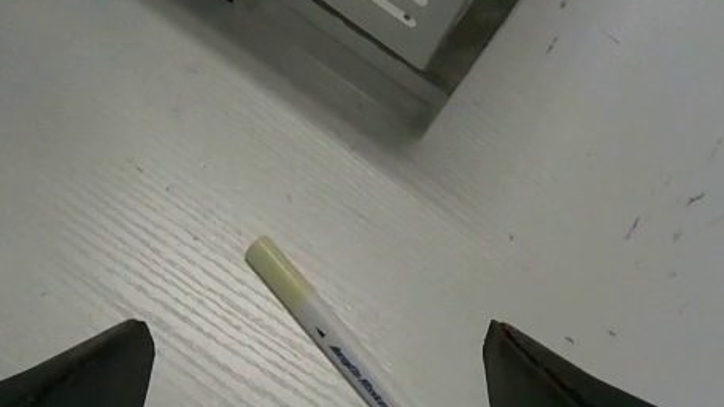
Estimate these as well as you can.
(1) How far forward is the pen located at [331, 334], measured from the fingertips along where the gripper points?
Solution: I'd say 5.4 centimetres.
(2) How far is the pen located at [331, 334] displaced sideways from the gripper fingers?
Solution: Something like 0.1 centimetres to the right.
